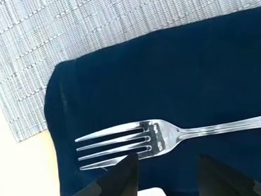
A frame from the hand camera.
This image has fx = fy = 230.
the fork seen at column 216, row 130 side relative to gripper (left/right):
right
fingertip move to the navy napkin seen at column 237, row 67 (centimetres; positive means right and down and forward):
5, -4, 6
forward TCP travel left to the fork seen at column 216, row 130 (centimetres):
5
